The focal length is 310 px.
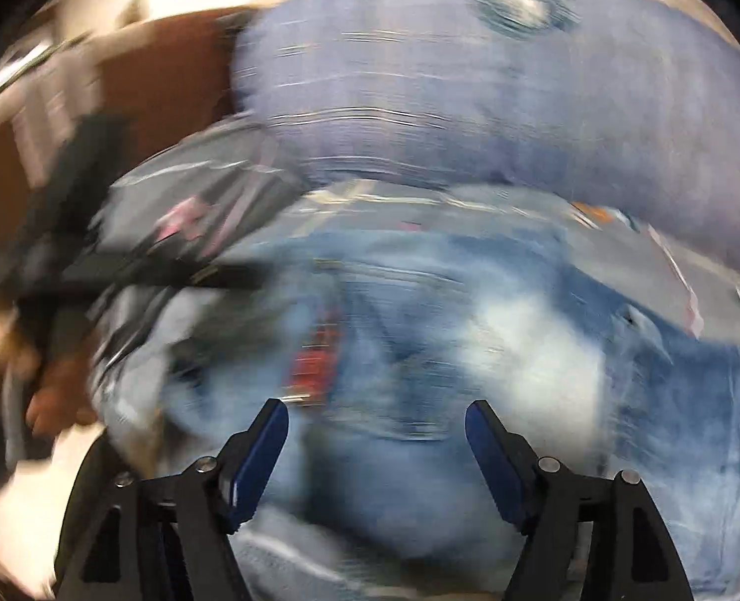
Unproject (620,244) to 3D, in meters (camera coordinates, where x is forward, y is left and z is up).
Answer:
(0.250, -0.277, 0.067)

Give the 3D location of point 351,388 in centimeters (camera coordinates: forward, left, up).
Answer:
(14.5, 0.9, -4.3)

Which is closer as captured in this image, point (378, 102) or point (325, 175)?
point (378, 102)

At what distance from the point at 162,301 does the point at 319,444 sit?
0.903 ft

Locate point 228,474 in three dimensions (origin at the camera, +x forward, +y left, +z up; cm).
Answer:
(6.5, 3.8, -4.5)

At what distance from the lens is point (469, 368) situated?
151 mm

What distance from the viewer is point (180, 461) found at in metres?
0.161

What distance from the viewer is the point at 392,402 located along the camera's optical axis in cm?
13.8

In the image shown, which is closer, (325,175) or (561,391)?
(561,391)

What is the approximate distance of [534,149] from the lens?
1.114ft

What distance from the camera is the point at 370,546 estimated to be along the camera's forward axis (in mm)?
109

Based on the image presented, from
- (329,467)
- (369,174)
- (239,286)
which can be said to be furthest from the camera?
(369,174)

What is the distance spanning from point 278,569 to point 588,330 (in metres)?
0.239

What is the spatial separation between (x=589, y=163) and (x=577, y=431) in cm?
36.9

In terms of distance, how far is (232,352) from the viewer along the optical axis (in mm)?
176

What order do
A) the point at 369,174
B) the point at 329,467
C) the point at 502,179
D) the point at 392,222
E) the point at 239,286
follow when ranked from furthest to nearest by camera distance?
the point at 369,174 > the point at 502,179 > the point at 392,222 > the point at 239,286 > the point at 329,467

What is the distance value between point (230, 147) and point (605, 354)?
572 mm

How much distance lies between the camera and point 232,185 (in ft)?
1.302

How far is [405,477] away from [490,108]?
0.441 meters

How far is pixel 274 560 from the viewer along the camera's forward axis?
4.44 inches

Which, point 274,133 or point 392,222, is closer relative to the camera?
point 392,222

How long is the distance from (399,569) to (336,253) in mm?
199

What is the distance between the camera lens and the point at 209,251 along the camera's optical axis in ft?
1.125
